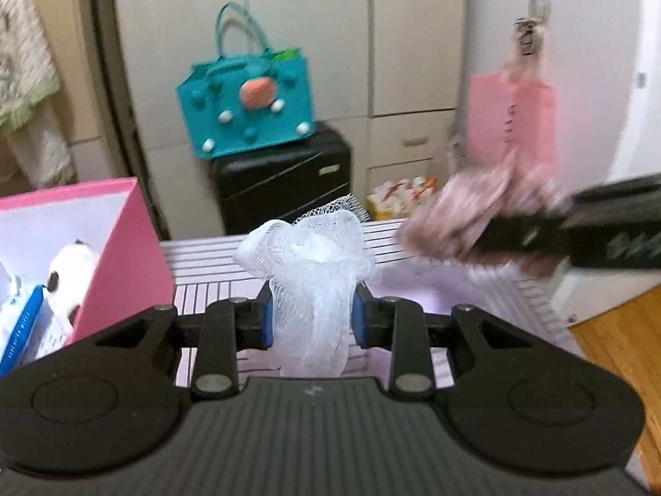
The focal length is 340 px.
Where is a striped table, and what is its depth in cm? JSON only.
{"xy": [208, 261], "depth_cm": 30.3}
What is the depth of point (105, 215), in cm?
22.7
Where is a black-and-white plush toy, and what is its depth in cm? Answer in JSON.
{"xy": [71, 275], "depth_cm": 19.1}
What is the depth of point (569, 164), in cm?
62.7
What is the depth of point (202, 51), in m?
0.786
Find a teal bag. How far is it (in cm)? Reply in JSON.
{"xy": [249, 106], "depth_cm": 69.9}
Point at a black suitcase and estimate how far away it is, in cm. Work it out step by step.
Pixel: (285, 184)
Endpoints: (216, 202), (351, 155)
Apparent size = sqrt((351 - 216)^2 + (202 - 155)^2) = 143 px
Physical size: about 34.6 cm
Distance = focal length * physical size / apparent size = 340 * 34.6 / 143 = 82.3 cm
